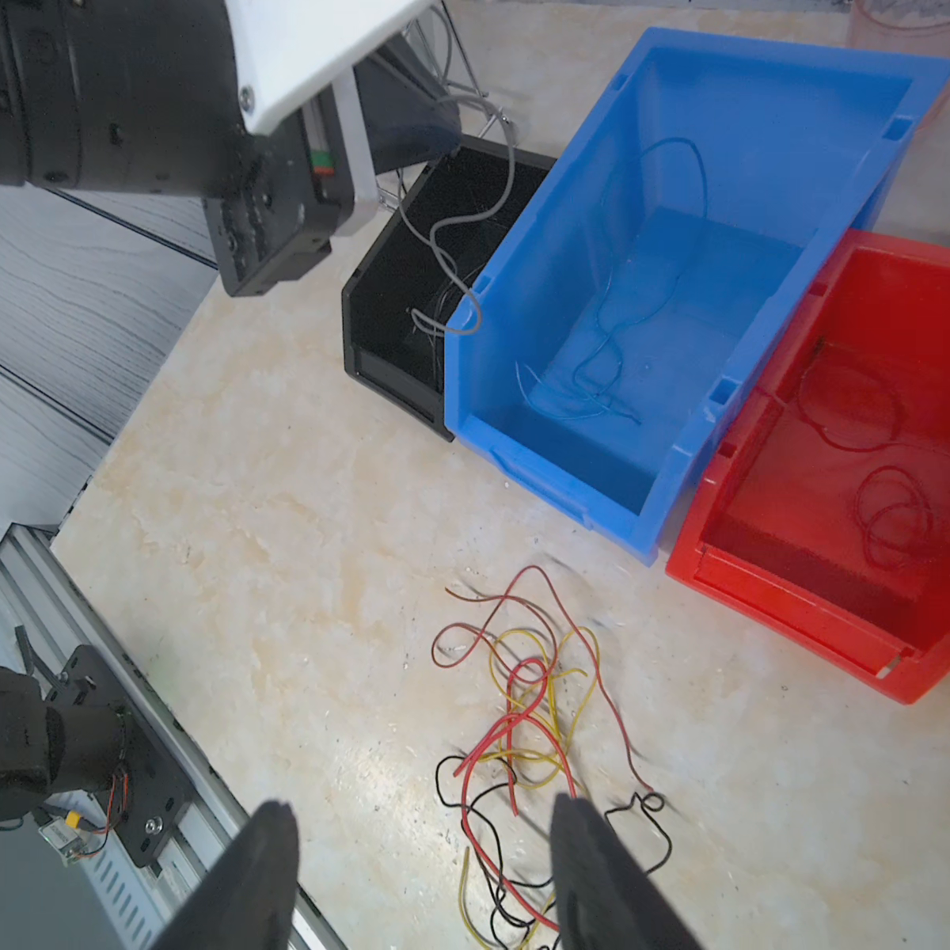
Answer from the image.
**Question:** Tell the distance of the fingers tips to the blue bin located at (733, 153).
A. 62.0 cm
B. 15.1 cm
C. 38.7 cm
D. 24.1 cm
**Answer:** C

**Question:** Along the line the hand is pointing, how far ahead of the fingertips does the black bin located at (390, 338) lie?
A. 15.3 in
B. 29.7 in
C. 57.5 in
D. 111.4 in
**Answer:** A

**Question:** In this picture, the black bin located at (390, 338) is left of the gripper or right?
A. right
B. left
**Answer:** B

